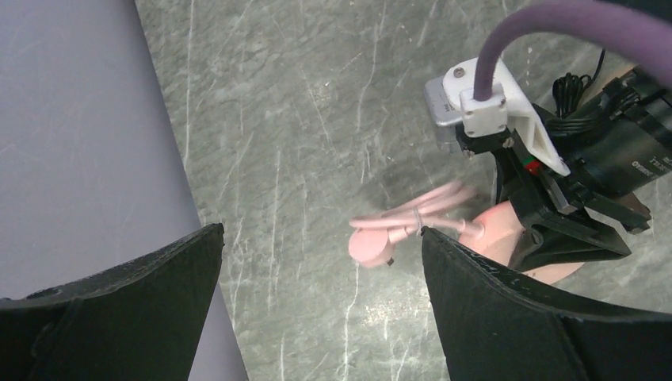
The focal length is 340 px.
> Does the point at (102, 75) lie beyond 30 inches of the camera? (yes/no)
No
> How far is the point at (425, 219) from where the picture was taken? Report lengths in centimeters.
26.9 centimeters or so.
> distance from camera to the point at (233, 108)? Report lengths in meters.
I'd estimate 0.406 meters.
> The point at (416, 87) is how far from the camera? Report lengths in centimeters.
That's 34.7 centimeters.
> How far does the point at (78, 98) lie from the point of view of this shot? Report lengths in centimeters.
Maybe 35.0 centimeters.
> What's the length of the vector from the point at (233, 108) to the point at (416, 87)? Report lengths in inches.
8.3 inches or so.
